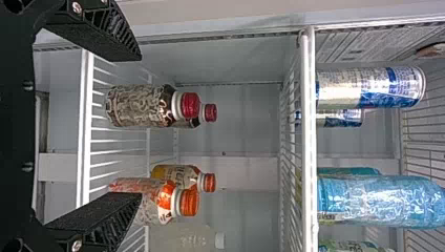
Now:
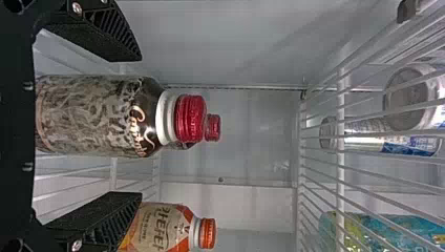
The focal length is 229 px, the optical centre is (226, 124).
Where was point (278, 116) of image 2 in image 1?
[265, 103]
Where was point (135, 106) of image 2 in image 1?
[161, 100]
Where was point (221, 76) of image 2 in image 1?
[218, 76]
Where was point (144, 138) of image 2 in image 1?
[166, 115]
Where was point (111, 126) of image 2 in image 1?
[150, 110]
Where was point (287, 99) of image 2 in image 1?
[271, 90]
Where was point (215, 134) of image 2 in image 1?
[212, 117]
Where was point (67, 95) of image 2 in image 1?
[128, 96]
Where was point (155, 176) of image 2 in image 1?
[175, 152]
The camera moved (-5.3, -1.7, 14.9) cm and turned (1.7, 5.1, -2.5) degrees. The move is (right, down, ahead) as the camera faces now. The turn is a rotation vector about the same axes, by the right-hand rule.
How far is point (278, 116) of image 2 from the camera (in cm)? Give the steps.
Same point in image 1: (265, 103)
Lens distortion: small
Corrected for the turn = (265, 103) rotated by (-1.7, -5.1, 2.5) degrees = (245, 111)
Disparity in x = 245 − 278 = -33 px
Pixels from centre = 245 − 226 = 19 px
Depth = (focal length × move right − pixels from centre × move ahead) ÷ disparity = (229 × (-5.3) − 19 × 14.9) ÷ (-33) = (-1213.7 − 283.1) ÷ (-33) = -1496.8 ÷ (-33) = 45.4 cm
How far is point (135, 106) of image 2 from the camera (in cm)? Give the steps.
Same point in image 1: (161, 100)
Lens distortion: small
Corrected for the turn = (161, 100) rotated by (-1.7, -5.1, 2.5) degrees = (140, 103)
Disparity in x = 140 − 135 = 5 px, too small to triangulate
Depth by eye ≈ 15.4 cm
